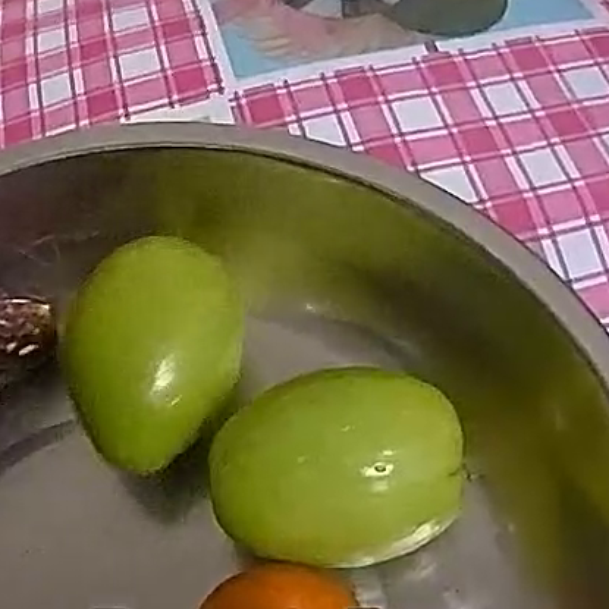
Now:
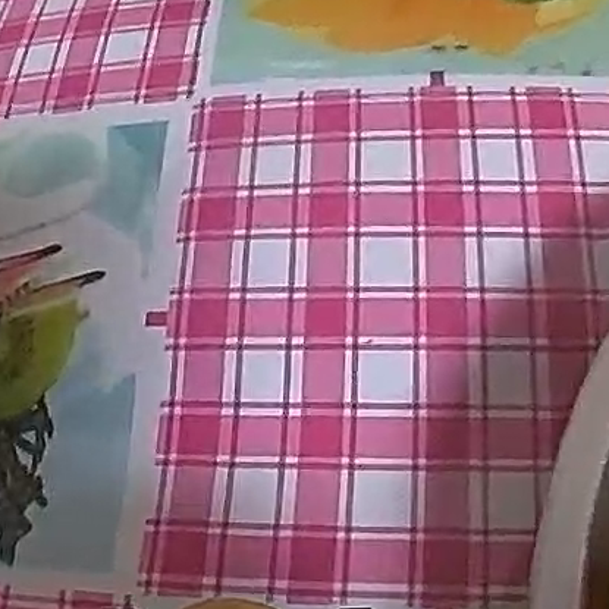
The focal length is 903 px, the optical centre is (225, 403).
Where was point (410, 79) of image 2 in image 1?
out of view
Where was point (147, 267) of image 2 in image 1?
out of view
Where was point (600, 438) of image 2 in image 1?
out of view
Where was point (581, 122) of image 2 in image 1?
out of view
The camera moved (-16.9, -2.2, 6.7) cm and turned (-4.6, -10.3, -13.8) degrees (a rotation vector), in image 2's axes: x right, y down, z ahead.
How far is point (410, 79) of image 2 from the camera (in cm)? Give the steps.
In image 1: out of view, so can't triangulate
Depth by eye ~ 21.5 cm
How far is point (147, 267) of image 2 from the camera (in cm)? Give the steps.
In image 1: out of view, so can't triangulate
Depth by eye ~ 21.2 cm
